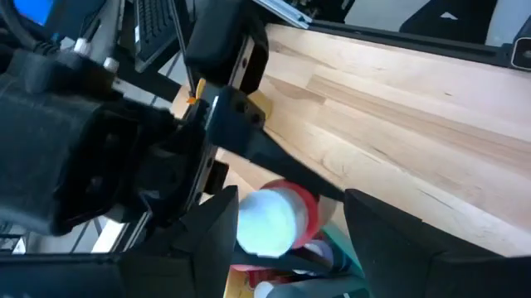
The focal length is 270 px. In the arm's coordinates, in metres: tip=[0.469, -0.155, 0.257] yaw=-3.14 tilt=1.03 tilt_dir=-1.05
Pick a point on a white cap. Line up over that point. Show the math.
White cap: pixel (266, 223)
Where the gripper would land: (292, 198)
Error right in the picture ≈ -0.009 m
Error up in the picture ≈ -0.009 m
Picture right, in the arm's axes = (cos(yaw), sin(yaw)) = (cos(-3.14), sin(-3.14)) = (-1.000, -0.002)
Picture up, in the arm's axes = (-sin(yaw), cos(yaw)) = (0.002, -1.000)
Move = error right * picture right + error up * picture up = -0.009 * (-1.000, -0.002) + (-0.009) * (0.002, -1.000) = (0.009, 0.009) m
Target = tip + move = (0.469, -0.155) + (0.009, 0.009) = (0.478, -0.146) m
Distance to move = sqrt(0.009^2 + 0.009^2) = 0.013 m
Lined up before the move (within 0.02 m)? 0.013 < 0.02, so yes
